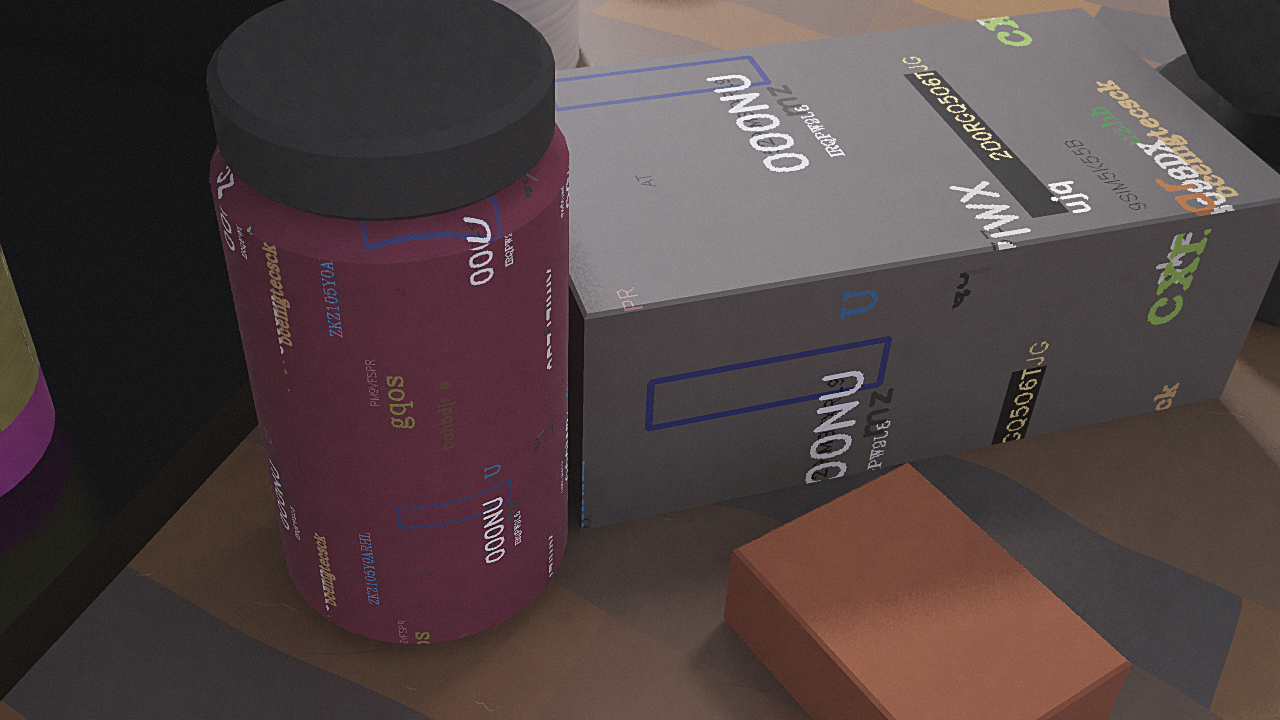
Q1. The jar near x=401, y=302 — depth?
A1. It's 21.9 cm away.

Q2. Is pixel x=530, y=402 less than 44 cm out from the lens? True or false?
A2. true

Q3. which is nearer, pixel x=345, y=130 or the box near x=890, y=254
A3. Pixel x=345, y=130 is closer to the camera.

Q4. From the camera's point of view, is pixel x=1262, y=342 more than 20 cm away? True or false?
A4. true

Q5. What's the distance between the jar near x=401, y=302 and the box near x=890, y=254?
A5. roughly 11.4 cm

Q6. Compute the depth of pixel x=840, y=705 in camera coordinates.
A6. The depth is 26.1 cm.

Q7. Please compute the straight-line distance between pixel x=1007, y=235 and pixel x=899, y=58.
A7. It comes to 7.8 cm.

